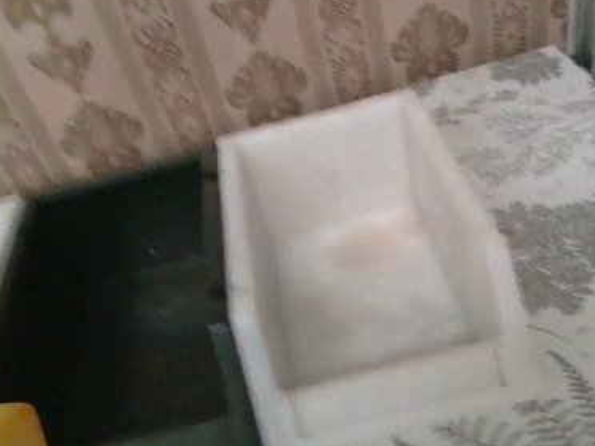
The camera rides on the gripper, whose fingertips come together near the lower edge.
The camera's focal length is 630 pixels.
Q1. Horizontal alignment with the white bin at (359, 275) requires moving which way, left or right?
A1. Right

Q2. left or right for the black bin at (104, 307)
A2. Left

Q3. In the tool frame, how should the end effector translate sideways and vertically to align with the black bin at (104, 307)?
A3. Left: 5.5 inches / down: 6.3 inches

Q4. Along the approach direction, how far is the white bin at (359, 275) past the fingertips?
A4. 9.8 inches

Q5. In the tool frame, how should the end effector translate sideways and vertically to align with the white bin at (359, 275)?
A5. Right: 0.8 inches / down: 5.1 inches

